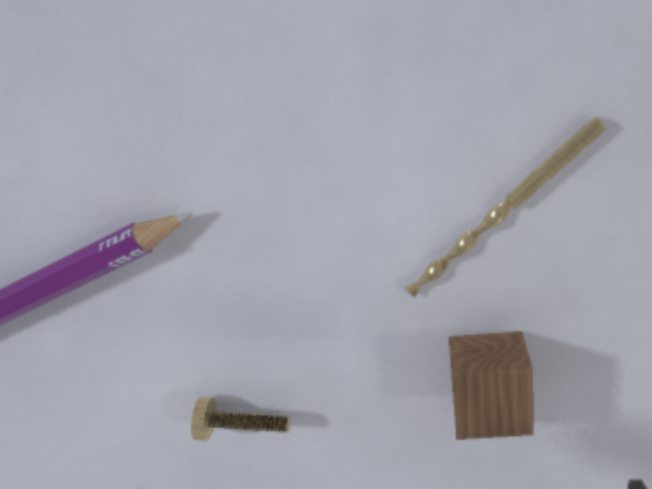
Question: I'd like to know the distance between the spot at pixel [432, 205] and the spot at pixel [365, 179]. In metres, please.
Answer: 0.018 metres.

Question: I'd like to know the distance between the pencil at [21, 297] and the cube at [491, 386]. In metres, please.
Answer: 0.122 metres.

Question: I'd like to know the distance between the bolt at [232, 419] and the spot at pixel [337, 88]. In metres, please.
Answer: 0.095 metres.

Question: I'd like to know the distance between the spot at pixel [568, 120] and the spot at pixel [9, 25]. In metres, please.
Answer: 0.130 metres.

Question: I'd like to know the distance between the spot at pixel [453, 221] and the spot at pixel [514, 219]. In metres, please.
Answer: 0.016 metres.

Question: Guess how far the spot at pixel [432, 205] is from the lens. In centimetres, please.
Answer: 16.2 centimetres.

